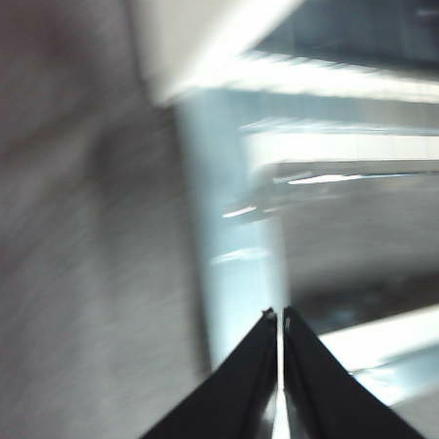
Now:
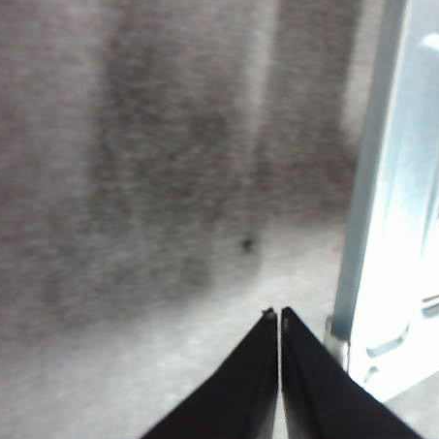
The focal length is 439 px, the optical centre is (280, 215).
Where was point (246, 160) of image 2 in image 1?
[192, 317]
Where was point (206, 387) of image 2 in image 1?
on the gripper
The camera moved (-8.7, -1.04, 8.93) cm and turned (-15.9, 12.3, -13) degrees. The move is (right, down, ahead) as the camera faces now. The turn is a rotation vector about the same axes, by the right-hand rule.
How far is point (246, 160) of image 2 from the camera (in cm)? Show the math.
In image 1: (192, 317)
Lens distortion: small
With the camera's turn undone = (192, 317) rotated by (15.9, -12.3, 13) degrees = (83, 162)
Parallax in x = 83 - 246 = -163 px
Pixels from centre = 83 - 280 = -197 px
Depth = (focal length * move right - pixels from centre * move ahead) / parallax = (439 * (-8.7) - (-197) * 8.93) / (-163) = (-3819.3 - (-1759.21)) / (-163) = -2060.09 / (-163) = 12.6 cm
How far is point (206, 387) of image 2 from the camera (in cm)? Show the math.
In image 1: it moves with the camera, so can't triangulate
Depth ≈ 8.1 cm
